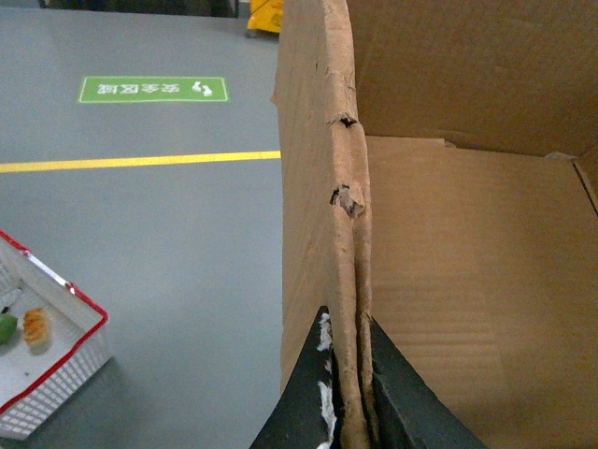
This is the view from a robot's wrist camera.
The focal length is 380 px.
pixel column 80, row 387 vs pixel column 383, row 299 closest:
pixel column 383, row 299
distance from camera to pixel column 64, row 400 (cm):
93.9
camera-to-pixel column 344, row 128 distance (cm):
9.7
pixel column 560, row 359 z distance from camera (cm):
27.9
